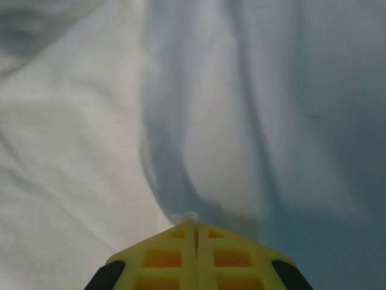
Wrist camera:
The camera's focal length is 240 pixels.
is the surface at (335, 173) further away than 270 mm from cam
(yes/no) no
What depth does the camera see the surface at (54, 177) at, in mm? 117 mm
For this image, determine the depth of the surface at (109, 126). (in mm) 121 mm
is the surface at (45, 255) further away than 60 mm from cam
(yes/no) yes
